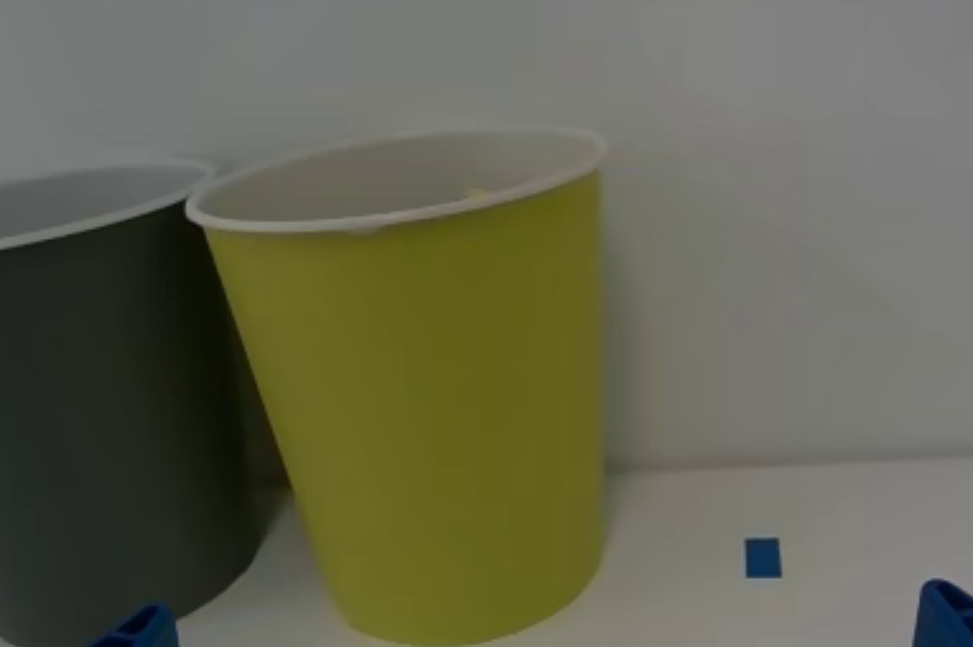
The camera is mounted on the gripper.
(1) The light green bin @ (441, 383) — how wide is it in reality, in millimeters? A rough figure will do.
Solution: 166 millimetres
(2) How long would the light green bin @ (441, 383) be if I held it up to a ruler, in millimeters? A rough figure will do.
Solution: 277 millimetres
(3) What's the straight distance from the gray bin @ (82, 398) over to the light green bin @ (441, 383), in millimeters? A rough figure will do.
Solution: 179 millimetres
